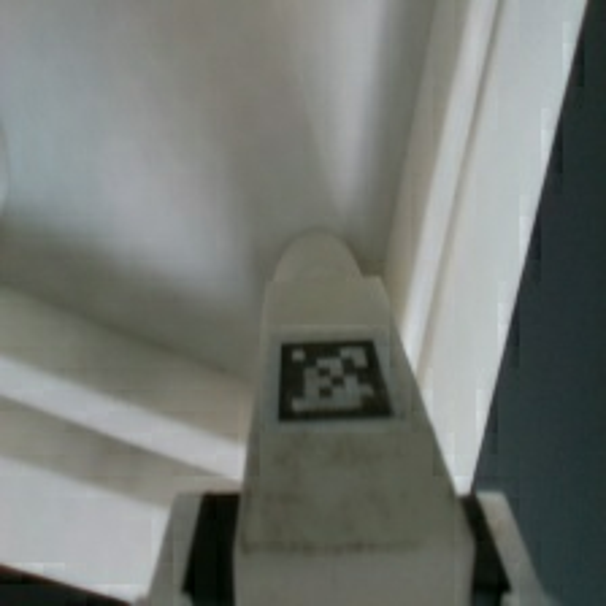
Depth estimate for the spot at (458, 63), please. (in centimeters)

10.4

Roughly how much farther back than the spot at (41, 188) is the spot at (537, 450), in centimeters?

3.2

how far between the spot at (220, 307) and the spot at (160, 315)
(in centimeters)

1.9

